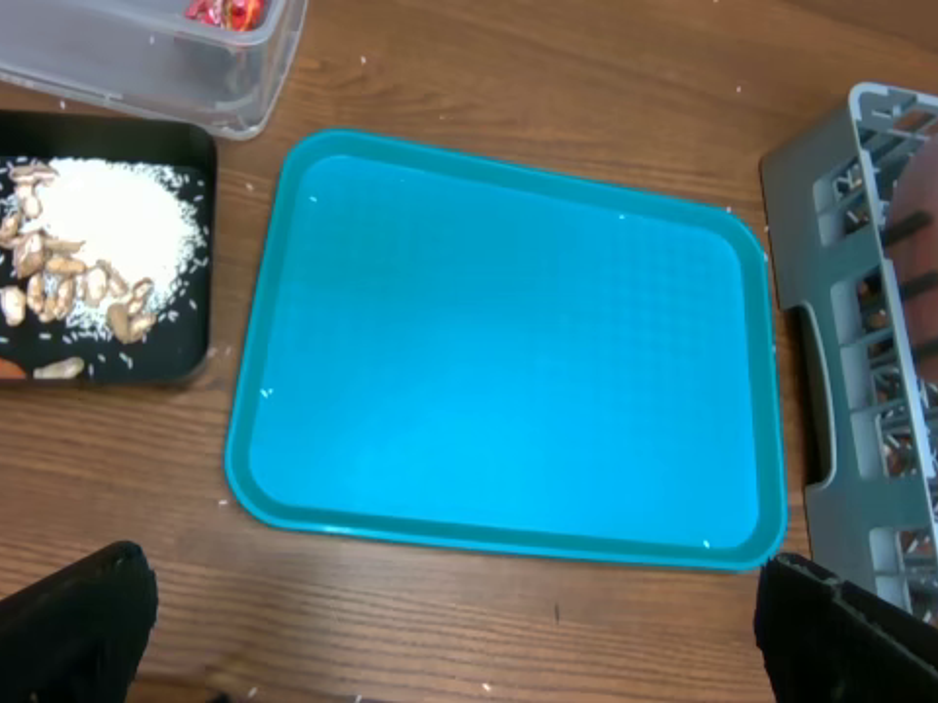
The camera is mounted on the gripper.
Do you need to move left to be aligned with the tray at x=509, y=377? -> No
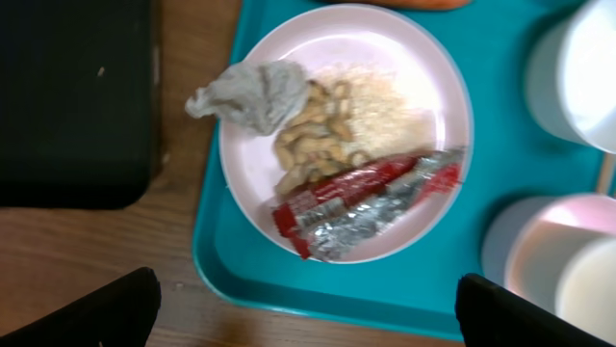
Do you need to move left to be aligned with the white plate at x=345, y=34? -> No
